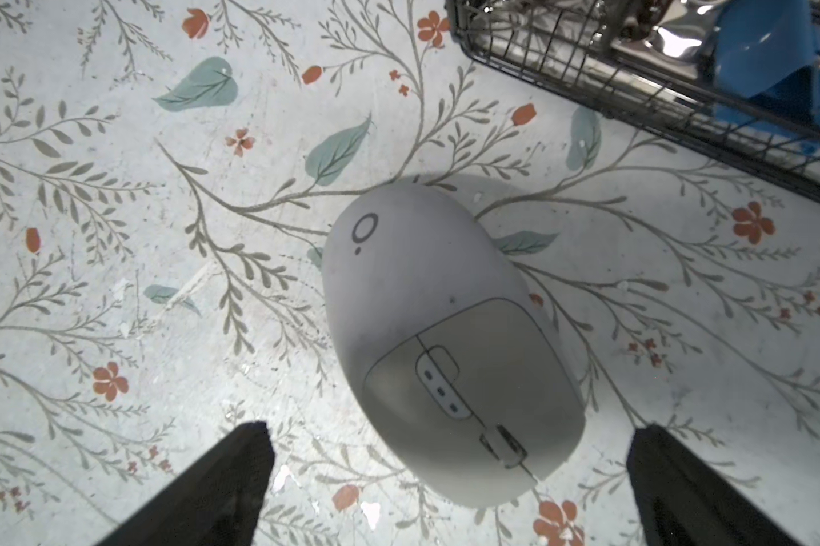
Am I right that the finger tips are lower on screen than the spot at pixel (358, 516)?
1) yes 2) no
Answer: 2
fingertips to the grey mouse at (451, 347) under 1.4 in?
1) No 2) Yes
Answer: 2
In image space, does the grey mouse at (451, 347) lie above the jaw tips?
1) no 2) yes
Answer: 2
